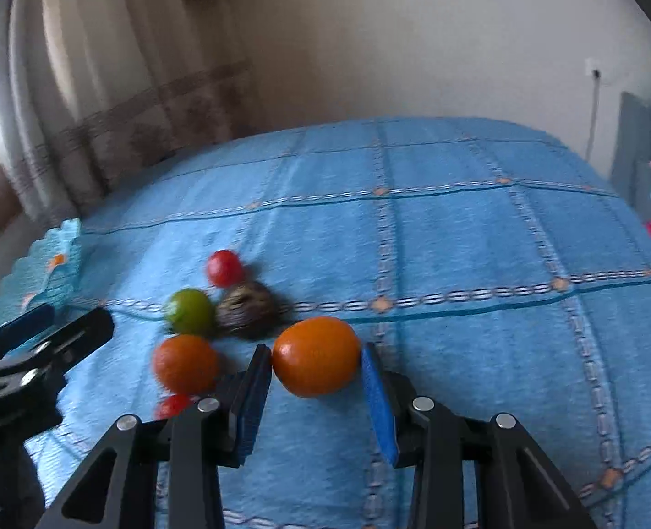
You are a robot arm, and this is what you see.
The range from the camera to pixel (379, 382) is 90 millimeters.
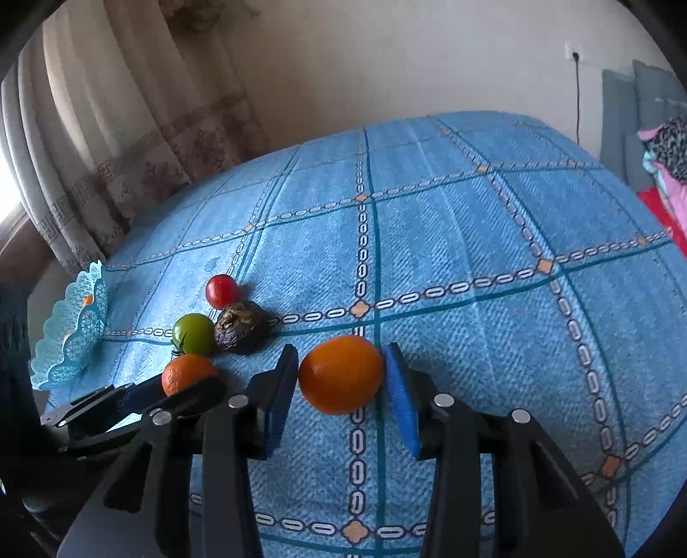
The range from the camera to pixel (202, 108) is 595 millimeters.
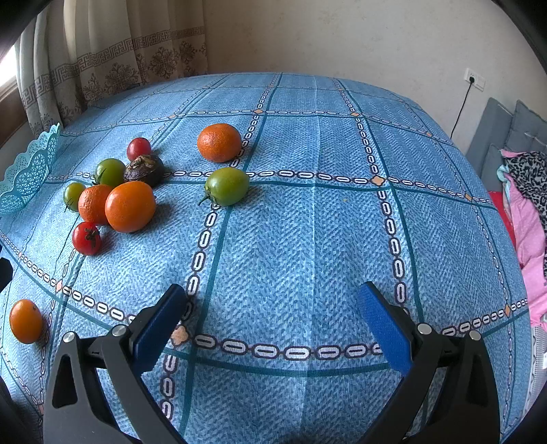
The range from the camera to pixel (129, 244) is 132 millimeters.
